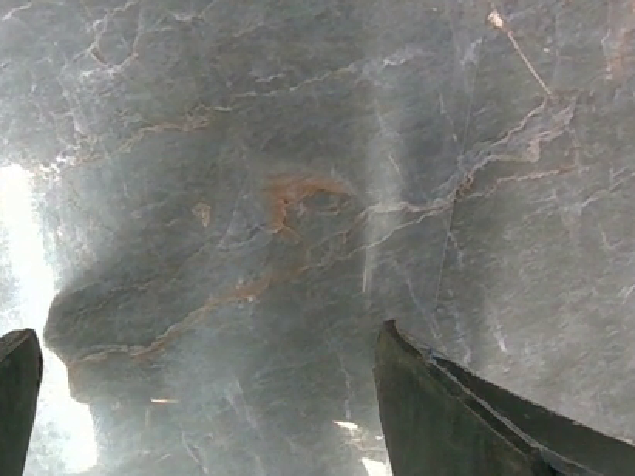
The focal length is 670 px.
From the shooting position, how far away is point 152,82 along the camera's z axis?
0.467ft

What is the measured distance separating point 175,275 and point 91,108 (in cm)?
4.2

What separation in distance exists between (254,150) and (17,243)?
0.06 meters

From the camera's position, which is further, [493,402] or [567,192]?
[567,192]

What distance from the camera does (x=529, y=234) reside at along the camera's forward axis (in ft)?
0.51

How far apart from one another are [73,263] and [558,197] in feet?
0.35

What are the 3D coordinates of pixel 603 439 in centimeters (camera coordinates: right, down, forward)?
(3.6, 2.6, 9.1)

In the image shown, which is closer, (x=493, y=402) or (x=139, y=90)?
(x=493, y=402)

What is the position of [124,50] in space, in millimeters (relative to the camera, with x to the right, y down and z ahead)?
(-42, -40, 141)

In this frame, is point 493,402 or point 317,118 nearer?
point 493,402

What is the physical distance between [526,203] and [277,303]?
0.06 m

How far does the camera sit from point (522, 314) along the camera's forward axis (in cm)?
15.7

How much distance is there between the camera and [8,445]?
4.53 inches

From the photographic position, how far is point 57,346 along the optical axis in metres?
0.15

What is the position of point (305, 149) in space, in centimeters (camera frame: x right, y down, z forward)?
(-0.3, -1.9, 14.7)

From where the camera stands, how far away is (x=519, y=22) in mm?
145

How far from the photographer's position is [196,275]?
0.495 ft

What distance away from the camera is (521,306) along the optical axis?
15.7 centimetres

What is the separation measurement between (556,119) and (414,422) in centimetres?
7.1

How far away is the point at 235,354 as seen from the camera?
0.15 m

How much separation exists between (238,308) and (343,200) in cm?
3.4
